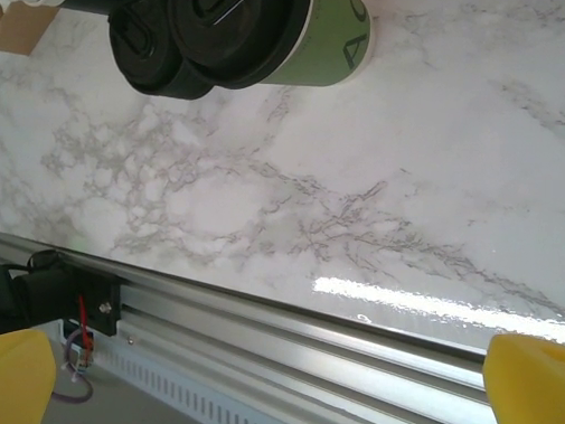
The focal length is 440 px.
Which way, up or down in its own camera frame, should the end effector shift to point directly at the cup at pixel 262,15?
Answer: Up
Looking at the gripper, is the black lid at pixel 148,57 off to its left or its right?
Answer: Left
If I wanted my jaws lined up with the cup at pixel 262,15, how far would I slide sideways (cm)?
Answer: Left: 0.4 cm
